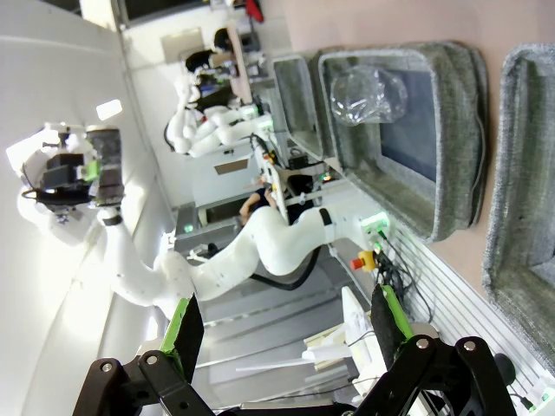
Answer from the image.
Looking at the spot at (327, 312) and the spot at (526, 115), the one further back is the spot at (327, 312).
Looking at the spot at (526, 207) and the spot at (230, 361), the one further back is the spot at (230, 361).
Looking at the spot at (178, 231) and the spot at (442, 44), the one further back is the spot at (178, 231).
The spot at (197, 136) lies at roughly 7.7 feet from the camera.
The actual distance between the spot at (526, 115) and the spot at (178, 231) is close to 19.2 feet.
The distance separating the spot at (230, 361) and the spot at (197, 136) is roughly 8.5 feet.
